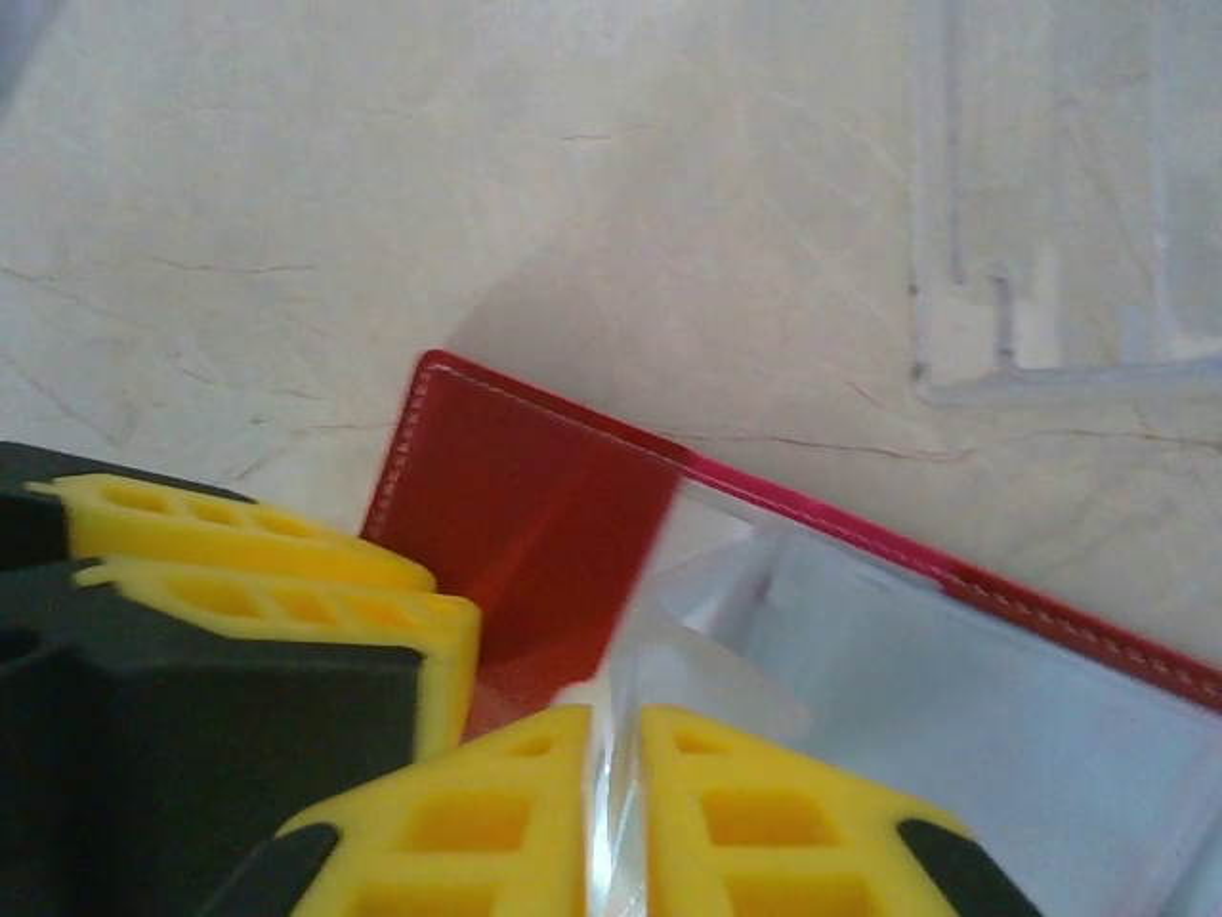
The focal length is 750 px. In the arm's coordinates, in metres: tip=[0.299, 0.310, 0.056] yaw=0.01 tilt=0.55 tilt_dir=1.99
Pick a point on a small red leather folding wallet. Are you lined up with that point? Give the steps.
Small red leather folding wallet: pixel (760, 610)
Going straight down, the gripper lands at: (667, 671)
Error right in the picture ≈ 0.016 m
Error up in the picture ≈ 0.012 m
Picture right, in the arm's axes = (cos(yaw), sin(yaw)) = (cos(0.01), sin(0.01)) = (1.000, 0.010)
Picture up, in the arm's axes = (-sin(yaw), cos(yaw)) = (-0.010, 1.000)
Move = error right × picture right + error up × picture up = 0.016 × (1.000, 0.010) + 0.012 × (-0.010, 1.000) = (0.016, 0.012) m
Target = tip + move = (0.299, 0.310) + (0.016, 0.012) = (0.315, 0.322) m
Distance to move = √(0.016² + 0.012²) = 0.02000 m
Lined up (within 0.02 m)? 0.02000 ≥ 0.02, so no
